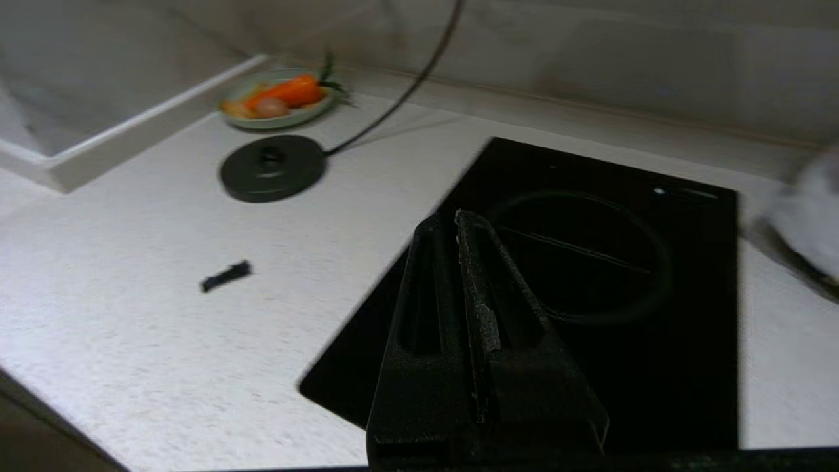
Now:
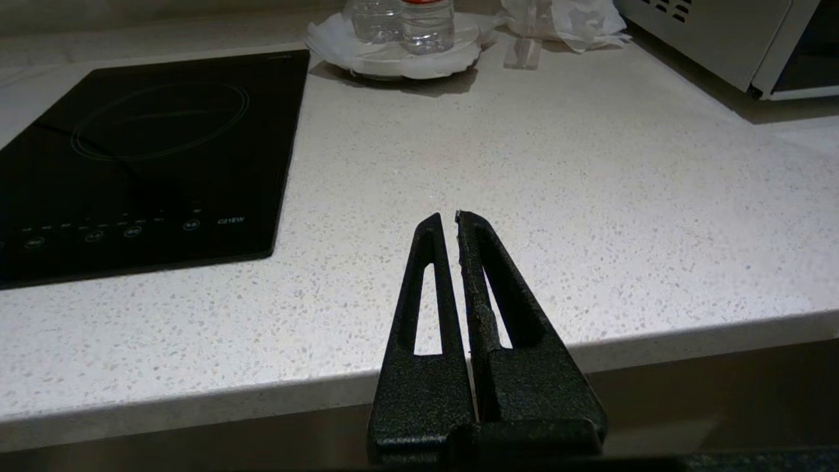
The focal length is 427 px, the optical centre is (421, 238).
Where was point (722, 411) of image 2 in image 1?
out of view
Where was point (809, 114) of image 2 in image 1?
out of view
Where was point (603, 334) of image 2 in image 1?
out of view
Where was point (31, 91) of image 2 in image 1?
[236, 130]
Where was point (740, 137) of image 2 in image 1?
out of view
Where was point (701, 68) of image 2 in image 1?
out of view
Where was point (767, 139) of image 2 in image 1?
out of view
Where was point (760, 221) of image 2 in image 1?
out of view
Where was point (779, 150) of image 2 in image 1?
out of view
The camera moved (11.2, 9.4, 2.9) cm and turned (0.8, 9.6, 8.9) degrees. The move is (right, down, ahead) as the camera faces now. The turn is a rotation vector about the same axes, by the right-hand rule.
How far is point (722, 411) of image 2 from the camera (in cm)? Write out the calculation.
Same point in image 1: out of view, so can't triangulate
Depth by eye ≈ 37.9 cm
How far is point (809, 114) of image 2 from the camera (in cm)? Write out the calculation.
Same point in image 1: out of view, so can't triangulate
Depth by eye ≈ 44.2 cm
